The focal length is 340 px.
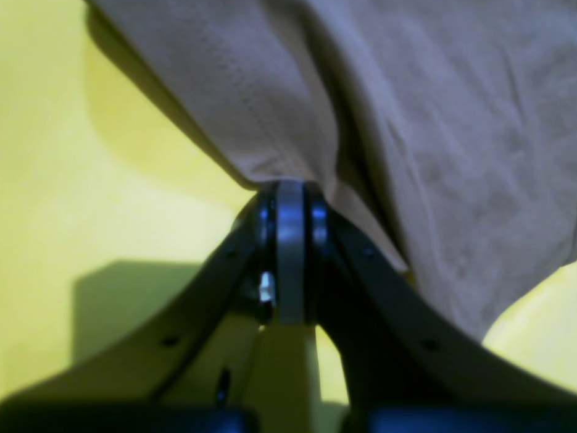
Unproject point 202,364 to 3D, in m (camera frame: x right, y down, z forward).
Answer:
(-0.015, 0.025, 0.058)

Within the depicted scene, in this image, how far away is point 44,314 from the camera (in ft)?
0.31

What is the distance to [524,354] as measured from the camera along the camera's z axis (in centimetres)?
16.4

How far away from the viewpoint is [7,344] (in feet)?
0.30

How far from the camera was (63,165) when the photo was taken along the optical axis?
3.73 inches

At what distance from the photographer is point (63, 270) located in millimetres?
95

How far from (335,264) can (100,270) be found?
2.66 inches

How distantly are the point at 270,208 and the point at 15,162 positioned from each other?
69 millimetres

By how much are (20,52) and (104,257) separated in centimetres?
5.9

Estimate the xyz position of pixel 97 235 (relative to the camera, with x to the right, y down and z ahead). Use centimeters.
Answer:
(-5.5, 0.5, 9.8)

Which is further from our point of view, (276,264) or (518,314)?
(518,314)

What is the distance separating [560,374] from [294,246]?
0.18 metres

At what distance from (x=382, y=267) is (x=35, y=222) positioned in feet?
0.30

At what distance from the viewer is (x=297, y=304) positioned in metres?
0.10

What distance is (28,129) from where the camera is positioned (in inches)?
3.61

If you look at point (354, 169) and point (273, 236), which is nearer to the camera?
point (273, 236)

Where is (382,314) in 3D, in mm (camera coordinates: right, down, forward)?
(18, 18, 63)

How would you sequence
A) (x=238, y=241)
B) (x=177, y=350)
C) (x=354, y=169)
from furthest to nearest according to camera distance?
(x=354, y=169), (x=238, y=241), (x=177, y=350)

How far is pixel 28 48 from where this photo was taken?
0.09m

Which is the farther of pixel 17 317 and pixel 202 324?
pixel 17 317

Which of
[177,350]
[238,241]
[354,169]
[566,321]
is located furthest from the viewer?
[566,321]

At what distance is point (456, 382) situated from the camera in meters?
0.05
